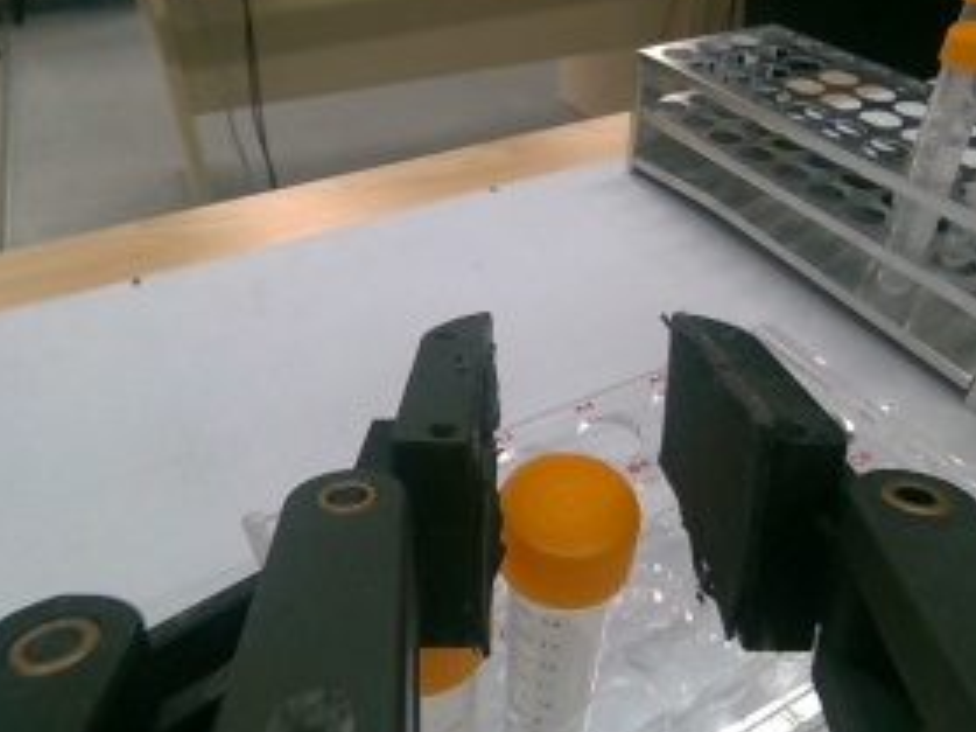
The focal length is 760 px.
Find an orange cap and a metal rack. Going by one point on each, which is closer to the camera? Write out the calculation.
Orange cap: at (568, 499), depth: about 9.2 cm
Metal rack: at (774, 120), depth: about 34.5 cm
Compare the depths: 9.2 < 34.5
Closer to the camera: orange cap
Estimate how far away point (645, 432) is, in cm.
19.1
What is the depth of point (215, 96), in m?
1.429
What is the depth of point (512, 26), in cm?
158.0
